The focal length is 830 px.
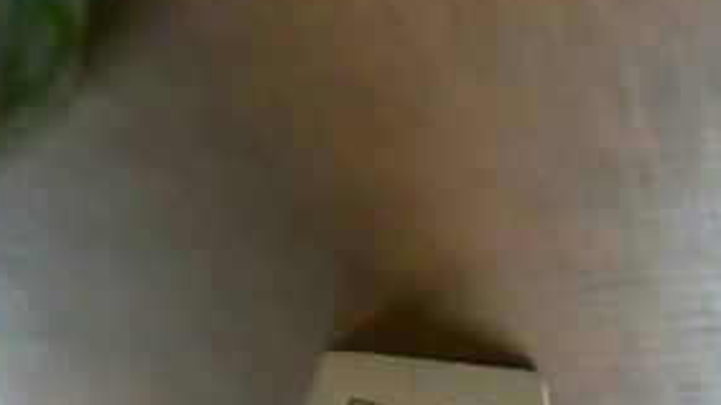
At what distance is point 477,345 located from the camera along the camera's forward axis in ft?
0.346

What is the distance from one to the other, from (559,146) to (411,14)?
0.073ft

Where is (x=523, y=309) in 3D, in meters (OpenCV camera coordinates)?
(0.021, 0.013, 0.102)

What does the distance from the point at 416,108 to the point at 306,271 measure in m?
0.025

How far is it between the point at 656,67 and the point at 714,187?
0.016 m

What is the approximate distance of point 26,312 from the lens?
11.1 centimetres

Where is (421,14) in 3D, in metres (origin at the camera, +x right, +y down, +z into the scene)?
(0.007, -0.020, 0.088)

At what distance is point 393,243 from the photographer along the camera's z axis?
0.100 m

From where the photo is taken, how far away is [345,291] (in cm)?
10.4

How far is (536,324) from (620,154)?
0.025 meters

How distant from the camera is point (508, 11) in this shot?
0.087m

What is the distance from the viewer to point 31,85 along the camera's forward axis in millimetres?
81

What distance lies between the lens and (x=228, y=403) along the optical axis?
0.114 meters

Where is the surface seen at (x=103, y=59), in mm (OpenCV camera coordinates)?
(-28, -16, 95)

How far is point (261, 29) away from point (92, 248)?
3.6 cm

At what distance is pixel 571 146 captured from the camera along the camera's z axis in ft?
0.304

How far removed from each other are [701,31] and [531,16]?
0.059ft

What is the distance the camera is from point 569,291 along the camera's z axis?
101mm
